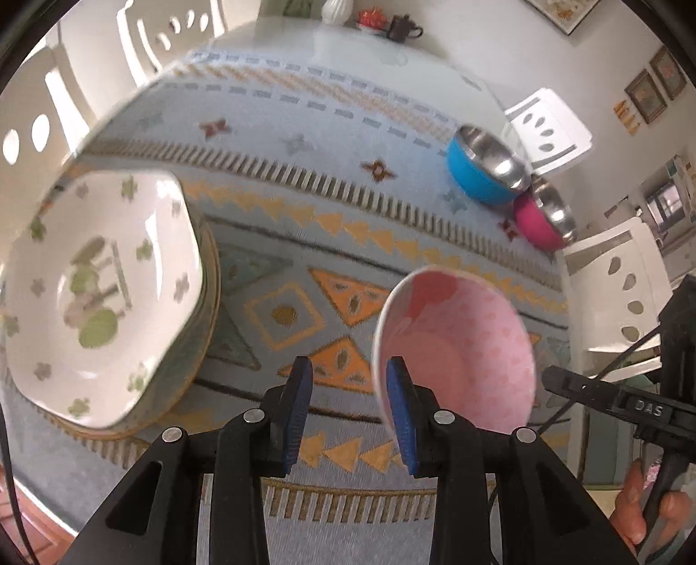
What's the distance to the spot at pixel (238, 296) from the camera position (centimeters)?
19.7 centimeters
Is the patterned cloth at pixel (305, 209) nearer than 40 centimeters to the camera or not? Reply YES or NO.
YES
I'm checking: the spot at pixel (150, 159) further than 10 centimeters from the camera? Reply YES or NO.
YES
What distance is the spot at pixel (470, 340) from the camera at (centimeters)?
21.0 centimeters
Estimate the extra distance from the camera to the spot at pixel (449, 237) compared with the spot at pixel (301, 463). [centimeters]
12.7 centimeters
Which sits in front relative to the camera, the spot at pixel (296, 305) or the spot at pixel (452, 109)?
The spot at pixel (296, 305)
